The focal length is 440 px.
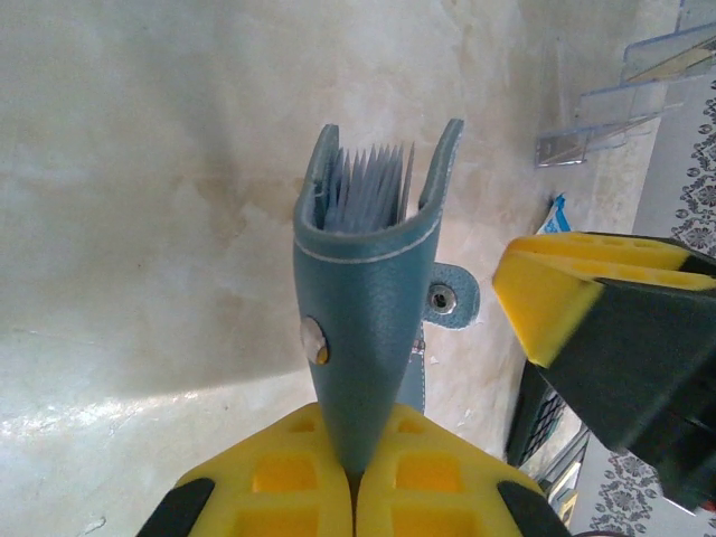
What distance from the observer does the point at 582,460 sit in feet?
2.355

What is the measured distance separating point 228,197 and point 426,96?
10.8cm

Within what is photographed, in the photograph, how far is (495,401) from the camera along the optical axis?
0.346m

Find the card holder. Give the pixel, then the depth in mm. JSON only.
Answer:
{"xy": [364, 302], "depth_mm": 55}

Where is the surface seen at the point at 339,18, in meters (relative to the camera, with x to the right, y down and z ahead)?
(-0.004, -0.087, 0.149)

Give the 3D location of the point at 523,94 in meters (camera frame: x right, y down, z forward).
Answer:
(0.104, -0.107, 0.263)

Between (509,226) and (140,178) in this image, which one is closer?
(140,178)

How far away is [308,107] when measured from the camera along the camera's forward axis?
0.148 metres

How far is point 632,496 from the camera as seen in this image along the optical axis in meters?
0.668

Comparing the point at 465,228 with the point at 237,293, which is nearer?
the point at 237,293

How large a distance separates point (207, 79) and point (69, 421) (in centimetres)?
9.8

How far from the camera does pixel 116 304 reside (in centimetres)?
11.6

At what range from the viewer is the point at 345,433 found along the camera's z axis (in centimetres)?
6.6

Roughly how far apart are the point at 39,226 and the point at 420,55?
0.154 metres

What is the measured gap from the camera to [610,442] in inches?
5.42

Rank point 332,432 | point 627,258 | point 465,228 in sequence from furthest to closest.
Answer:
point 465,228
point 627,258
point 332,432

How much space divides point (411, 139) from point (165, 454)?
15.4 centimetres

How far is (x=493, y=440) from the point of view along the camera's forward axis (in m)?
0.367
